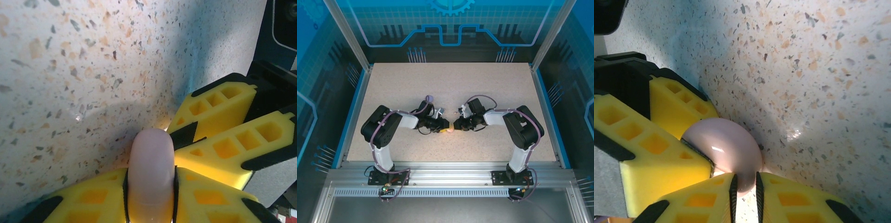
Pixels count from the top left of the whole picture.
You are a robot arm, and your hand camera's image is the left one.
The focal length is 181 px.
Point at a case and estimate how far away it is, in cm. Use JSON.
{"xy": [151, 148], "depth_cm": 7.6}
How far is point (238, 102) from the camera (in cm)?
11.0
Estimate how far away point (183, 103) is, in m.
0.123
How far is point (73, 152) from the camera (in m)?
0.069
